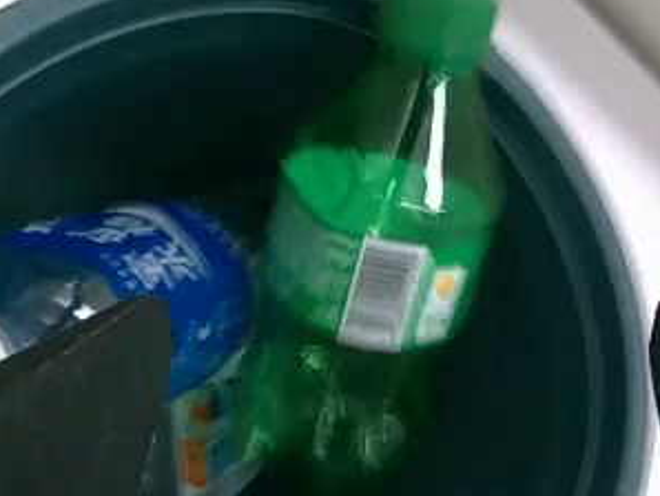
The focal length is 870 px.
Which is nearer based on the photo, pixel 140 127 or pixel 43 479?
pixel 43 479

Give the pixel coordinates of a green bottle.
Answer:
(377, 262)

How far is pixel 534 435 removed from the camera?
0.30 meters

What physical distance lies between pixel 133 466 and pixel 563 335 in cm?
18.7

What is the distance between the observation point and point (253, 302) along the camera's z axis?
29.2 cm

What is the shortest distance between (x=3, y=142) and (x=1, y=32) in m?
0.03

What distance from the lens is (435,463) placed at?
1.092 feet

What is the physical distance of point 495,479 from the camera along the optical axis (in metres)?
0.31

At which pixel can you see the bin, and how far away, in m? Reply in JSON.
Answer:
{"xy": [614, 348], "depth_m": 0.274}

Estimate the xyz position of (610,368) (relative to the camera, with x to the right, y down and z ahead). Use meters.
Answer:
(0.091, 0.039, 0.275)

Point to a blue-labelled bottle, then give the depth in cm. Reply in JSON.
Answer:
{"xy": [193, 280], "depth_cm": 26.1}

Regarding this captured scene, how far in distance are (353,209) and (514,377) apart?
99 mm

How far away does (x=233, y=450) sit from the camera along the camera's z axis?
322 mm

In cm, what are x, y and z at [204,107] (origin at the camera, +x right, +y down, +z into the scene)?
(-4.2, -4.8, 30.2)

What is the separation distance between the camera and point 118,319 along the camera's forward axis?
0.434ft

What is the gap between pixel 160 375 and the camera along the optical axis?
151 millimetres

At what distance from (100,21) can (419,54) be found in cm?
8.6

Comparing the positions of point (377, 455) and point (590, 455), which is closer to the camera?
point (590, 455)

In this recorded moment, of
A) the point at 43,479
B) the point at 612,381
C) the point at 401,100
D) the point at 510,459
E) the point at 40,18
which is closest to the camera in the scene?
the point at 43,479

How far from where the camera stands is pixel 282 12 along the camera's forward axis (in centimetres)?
25.3
